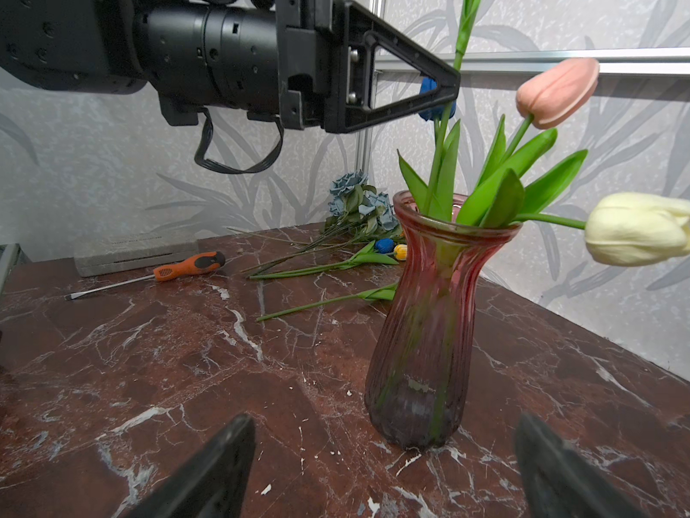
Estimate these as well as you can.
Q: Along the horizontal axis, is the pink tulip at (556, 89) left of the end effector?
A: No
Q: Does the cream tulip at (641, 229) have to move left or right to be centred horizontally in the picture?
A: left
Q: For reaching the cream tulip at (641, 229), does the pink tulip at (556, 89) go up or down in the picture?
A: down
